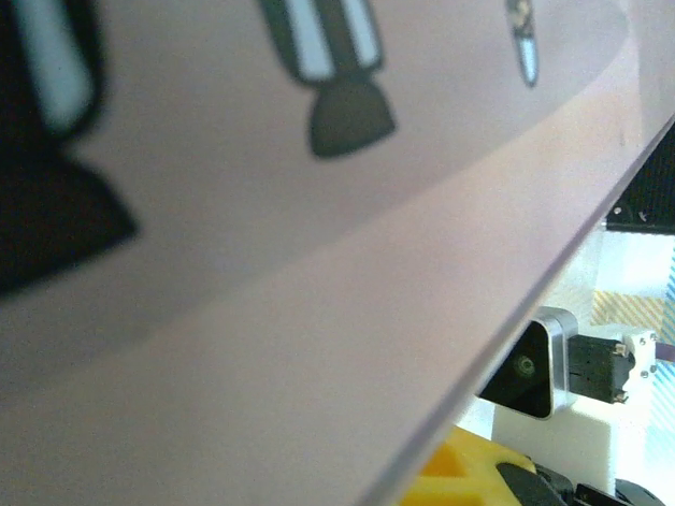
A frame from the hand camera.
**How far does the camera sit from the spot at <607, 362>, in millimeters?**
The depth is 154 mm.

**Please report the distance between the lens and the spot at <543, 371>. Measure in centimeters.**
16.3 cm.

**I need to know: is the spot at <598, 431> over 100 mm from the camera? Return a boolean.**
True

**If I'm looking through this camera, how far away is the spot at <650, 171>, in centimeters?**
Around 43.7 cm.

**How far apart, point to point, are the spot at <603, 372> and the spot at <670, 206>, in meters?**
roughly 0.374 m

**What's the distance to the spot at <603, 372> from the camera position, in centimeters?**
Its depth is about 15.5 cm.

